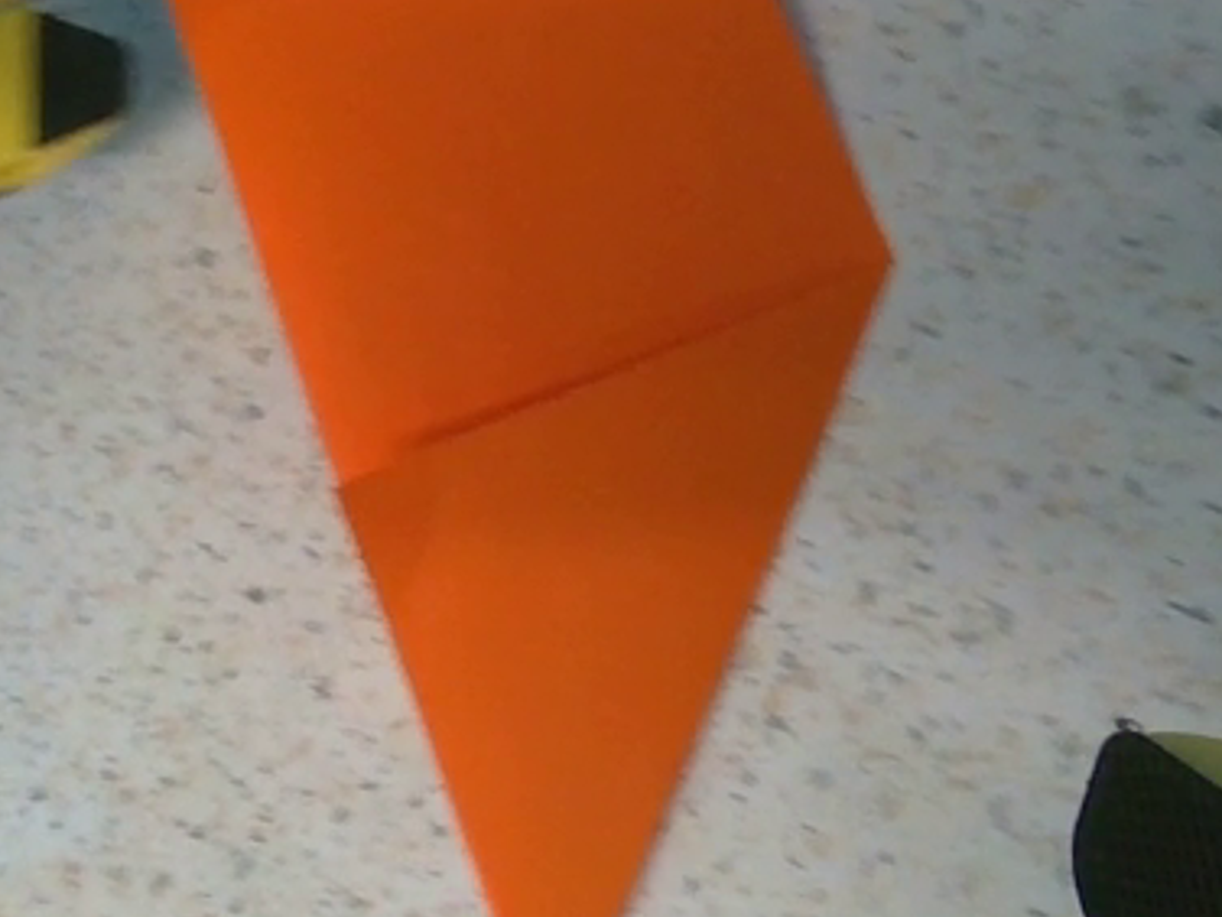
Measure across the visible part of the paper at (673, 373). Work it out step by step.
Real size ≈ 9.6 cm
Edge pixels: (338, 494), (876, 300)
Size in the image = √((876 - 338)² + (494 - 300)²) = 572 px
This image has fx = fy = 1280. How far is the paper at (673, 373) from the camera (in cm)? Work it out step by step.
Depth = focal length · real size / size in the image = 1280 · 9.6 / 572 = 21.5 cm
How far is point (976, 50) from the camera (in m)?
0.198
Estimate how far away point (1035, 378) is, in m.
0.184
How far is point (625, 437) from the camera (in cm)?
20.7
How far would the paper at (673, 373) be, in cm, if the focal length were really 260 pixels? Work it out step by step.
Depth = focal length · real size / size in the image = 260 · 9.6 / 572 = 4.4 cm
